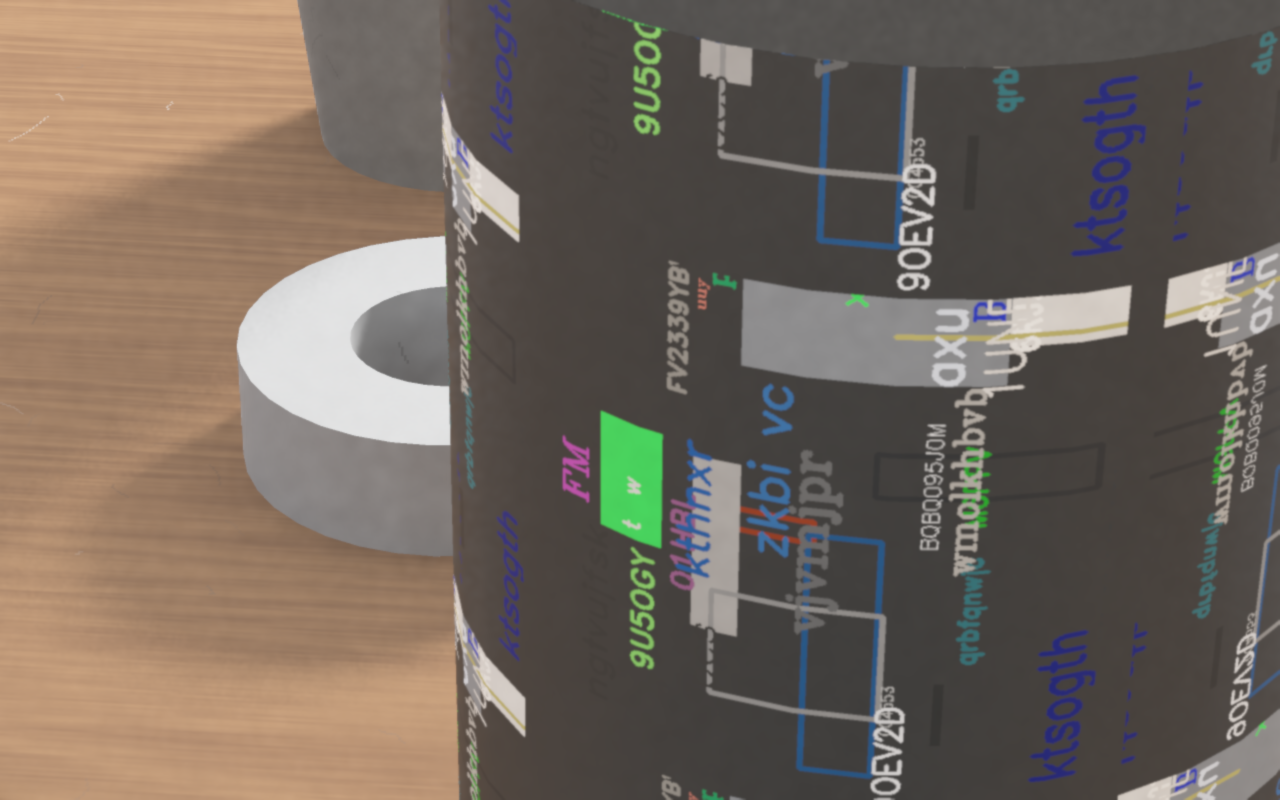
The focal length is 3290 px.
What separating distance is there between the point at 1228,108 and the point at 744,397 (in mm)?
47

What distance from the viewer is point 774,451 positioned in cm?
27.9

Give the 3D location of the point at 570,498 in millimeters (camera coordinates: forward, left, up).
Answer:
(295, 6, -9)

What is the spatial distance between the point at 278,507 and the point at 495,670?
18.2 centimetres

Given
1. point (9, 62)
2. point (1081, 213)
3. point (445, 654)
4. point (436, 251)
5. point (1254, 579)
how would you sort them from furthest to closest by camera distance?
point (9, 62)
point (436, 251)
point (445, 654)
point (1254, 579)
point (1081, 213)

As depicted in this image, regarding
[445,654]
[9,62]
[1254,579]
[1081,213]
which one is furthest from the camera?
[9,62]

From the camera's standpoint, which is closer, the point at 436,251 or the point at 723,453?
the point at 723,453

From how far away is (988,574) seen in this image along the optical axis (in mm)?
283

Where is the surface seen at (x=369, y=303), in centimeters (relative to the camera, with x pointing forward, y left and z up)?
(51.2, 4.2, 1.5)

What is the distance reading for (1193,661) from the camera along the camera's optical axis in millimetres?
296

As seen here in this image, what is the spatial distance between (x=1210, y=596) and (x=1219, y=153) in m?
0.045

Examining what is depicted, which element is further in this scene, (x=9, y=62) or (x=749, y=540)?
(x=9, y=62)

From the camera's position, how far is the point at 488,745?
1.060 ft

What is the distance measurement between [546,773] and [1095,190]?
0.084 m

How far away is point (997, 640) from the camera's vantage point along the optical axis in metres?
0.287

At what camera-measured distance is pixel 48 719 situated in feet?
1.469

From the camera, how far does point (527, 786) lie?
31.7 cm

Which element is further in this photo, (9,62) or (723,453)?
(9,62)

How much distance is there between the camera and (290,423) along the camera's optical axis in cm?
48.3

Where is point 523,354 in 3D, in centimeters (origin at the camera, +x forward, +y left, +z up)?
(29.3, 1.0, 0.4)

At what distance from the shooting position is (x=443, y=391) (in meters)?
0.488

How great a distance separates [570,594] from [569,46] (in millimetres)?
54
